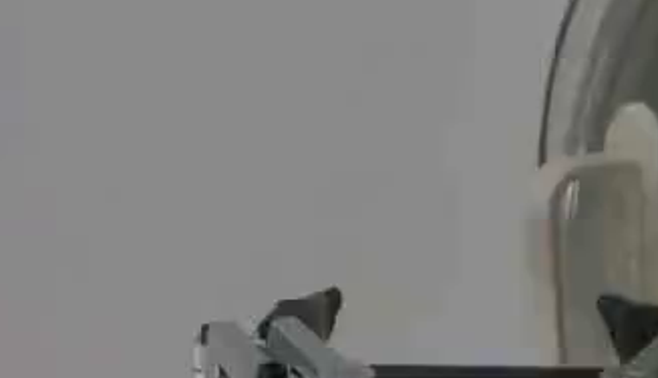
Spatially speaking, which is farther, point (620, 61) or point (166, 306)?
point (166, 306)

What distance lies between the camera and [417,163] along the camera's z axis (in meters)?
0.553

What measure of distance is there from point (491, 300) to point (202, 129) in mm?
279

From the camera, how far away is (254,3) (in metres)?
0.544

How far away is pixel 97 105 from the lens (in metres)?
0.553

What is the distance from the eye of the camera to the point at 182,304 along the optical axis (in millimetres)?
565

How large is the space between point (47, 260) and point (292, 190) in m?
0.195

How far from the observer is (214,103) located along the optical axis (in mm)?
552

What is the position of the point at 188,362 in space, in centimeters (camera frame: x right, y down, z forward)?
(-10.9, 13.8, 56.7)

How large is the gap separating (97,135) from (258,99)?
127 mm

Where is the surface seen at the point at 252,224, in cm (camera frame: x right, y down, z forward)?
(-5.9, 2.8, 55.8)

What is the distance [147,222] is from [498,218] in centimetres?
28.5

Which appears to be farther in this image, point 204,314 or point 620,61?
point 204,314

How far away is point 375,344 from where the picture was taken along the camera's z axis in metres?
0.566

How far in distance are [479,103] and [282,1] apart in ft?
0.600

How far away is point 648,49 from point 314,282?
1.087 feet

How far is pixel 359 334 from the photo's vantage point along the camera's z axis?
565 mm

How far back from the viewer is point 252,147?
55.4 cm

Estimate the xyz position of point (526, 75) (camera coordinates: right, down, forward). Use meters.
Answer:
(0.168, -0.096, 0.543)

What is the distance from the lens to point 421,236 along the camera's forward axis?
559 mm

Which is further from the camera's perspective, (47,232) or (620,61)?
(47,232)
